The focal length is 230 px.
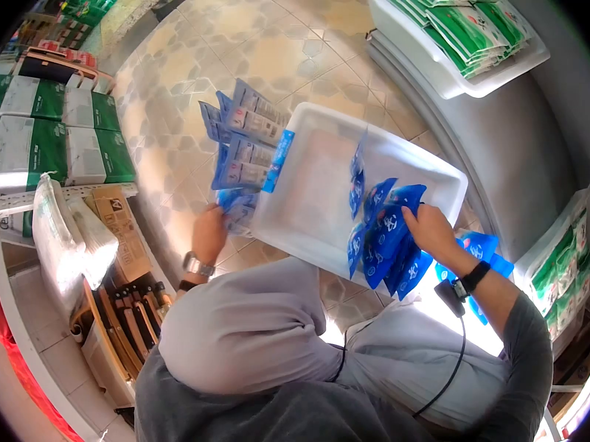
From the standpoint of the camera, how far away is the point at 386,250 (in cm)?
41.6

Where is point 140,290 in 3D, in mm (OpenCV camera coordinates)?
(-463, 203, 542)

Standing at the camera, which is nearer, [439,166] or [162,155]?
[439,166]

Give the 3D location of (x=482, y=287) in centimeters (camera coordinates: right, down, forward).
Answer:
(28.1, 9.6, 24.1)

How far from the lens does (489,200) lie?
368mm

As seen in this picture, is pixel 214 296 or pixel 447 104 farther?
pixel 447 104

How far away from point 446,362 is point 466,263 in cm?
16.1

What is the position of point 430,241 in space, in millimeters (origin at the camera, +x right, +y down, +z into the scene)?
(220, 31, 323)

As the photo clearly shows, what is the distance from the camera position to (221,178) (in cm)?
46.0

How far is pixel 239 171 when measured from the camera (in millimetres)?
491

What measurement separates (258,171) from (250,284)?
1.033 feet

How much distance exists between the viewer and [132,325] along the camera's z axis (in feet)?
1.41

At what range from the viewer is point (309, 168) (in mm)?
583

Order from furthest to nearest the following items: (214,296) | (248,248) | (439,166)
(248,248), (439,166), (214,296)

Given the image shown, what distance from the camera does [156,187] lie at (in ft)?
2.35

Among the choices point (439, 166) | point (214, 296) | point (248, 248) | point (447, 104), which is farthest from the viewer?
point (248, 248)

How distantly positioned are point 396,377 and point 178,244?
2.526 feet

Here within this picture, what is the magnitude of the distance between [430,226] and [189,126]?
2.414ft

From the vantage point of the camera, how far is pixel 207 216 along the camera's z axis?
40.7cm

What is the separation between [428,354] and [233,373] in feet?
1.11

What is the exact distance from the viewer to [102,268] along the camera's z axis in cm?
40.5

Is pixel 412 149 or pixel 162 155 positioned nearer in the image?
pixel 412 149

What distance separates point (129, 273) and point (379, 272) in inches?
25.67
